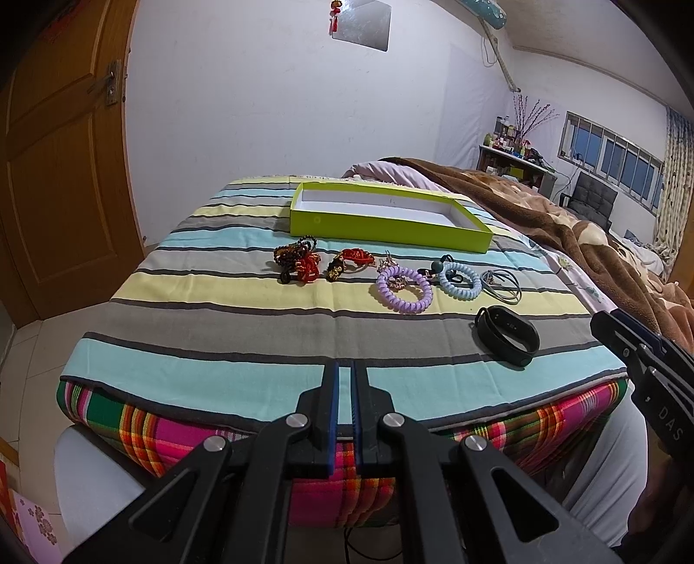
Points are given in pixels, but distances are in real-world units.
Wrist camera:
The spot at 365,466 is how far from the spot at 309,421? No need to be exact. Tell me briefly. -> Roughly 1 inch.
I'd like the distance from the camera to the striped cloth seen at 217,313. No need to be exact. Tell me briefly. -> Looks like 8 inches.
